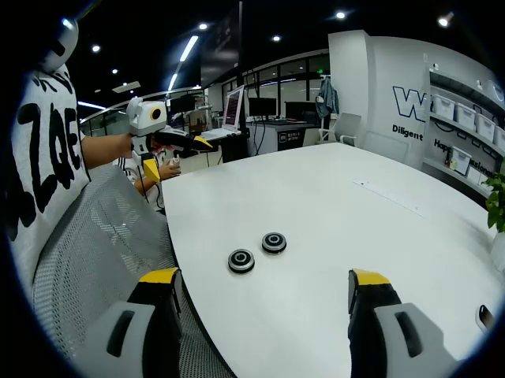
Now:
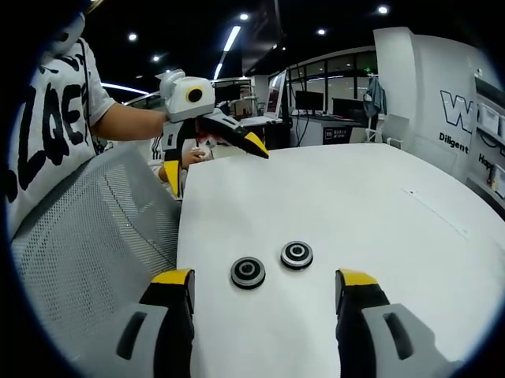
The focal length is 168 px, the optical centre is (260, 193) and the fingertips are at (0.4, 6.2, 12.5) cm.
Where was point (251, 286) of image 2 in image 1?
[246, 270]
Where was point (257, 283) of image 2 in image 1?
[250, 267]
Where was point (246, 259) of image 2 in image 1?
[239, 251]
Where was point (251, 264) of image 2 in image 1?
[243, 253]
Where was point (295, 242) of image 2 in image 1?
[271, 233]
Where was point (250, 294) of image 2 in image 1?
[246, 276]
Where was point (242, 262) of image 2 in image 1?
[236, 253]
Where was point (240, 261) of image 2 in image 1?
[234, 252]
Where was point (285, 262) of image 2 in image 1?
[266, 248]
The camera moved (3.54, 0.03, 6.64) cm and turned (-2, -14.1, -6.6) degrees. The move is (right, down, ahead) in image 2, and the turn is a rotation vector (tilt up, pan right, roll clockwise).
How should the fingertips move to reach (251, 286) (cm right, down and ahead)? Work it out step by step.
Same point in image 1: (246, 270)
Lens distortion: large, but it mostly cancels out here
Without the rotation = (246, 270) rotated by (2, 14.1, 6.6) degrees = (279, 264)
Disparity in x = 279 - 251 = 28 px
Pixels from centre = 279 - 260 = 19 px
Depth = (focal length * move right - pixels from centre * move ahead) / disparity = (168 * 3.54 - 19 * 6.64) / 28 = (594.72 - 126.16) / 28 = 468.56 / 28 = 16.7 cm
Right of the camera ~ -1.0 cm
Down from the camera ~ 10.4 cm
From the fingertips = (right, down, depth) - fingertips = (-1.0, 10.4, 16.7) - (0.4, 6.2, 12.5) = (-1.4, 4.2, 4.2) cm
Would closing now pinch that exact spot? no
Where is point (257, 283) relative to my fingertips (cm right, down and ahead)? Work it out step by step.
Same point in image 1: (250, 267)
Lens distortion: small
Without the rotation = (250, 267) rotated by (2, 14.1, 6.6) degrees = (283, 262)
Disparity in x = 283 - 257 = 26 px
Pixels from centre = 283 - 260 = 23 px
Depth = (focal length * move right - pixels from centre * move ahead) / disparity = (168 * 3.54 - 23 * 6.64) / 26 = (594.72 - 152.72) / 26 = 442 / 26 = 17.0 cm
Right of the camera ~ -0.3 cm
Down from the camera ~ 10.1 cm
From the fingertips = (right, down, depth) - fingertips = (-0.3, 10.1, 17.0) - (0.4, 6.2, 12.5) = (-0.7, 3.9, 4.5) cm
Would closing now pinch that exact spot? no
